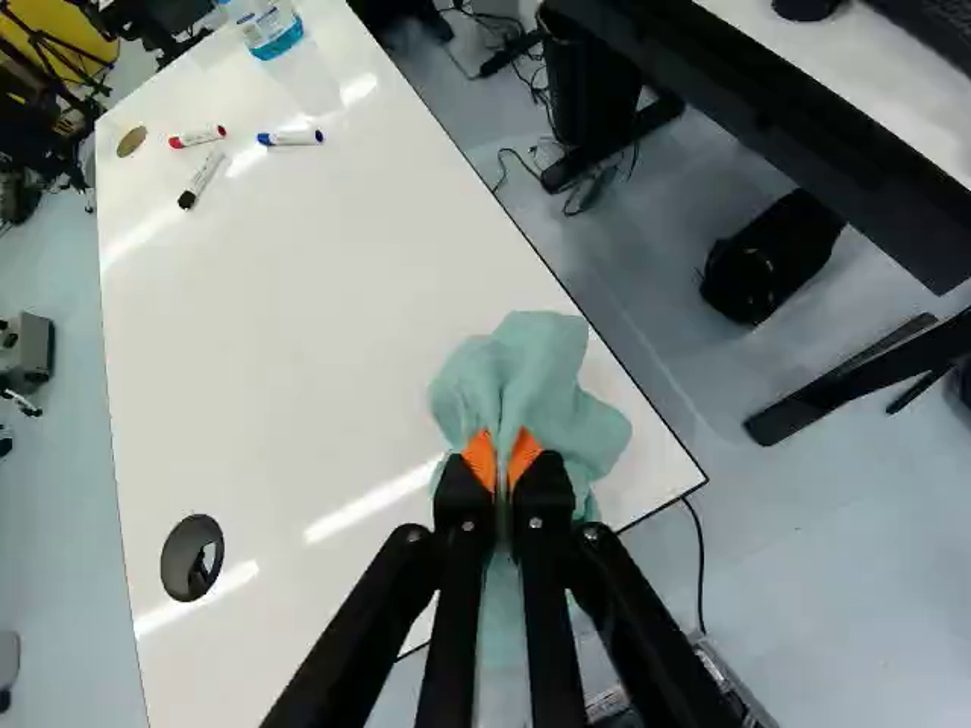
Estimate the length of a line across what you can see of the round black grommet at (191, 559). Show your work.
Actual span ≈ 8.3 cm
Opposite edges: (191, 516), (191, 601)
Apparent span = 601 - 516 = 85 px
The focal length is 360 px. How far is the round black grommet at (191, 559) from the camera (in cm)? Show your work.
Depth = focal length · actual span / apparent span = 360 · 8.3 / 85 = 35.2 cm
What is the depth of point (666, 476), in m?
0.308
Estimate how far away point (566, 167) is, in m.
1.375
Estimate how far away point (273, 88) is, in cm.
62.2
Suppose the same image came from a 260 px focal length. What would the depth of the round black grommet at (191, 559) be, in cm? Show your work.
Depth = focal length · actual span / apparent span = 260 · 8.3 / 85 = 25.4 cm
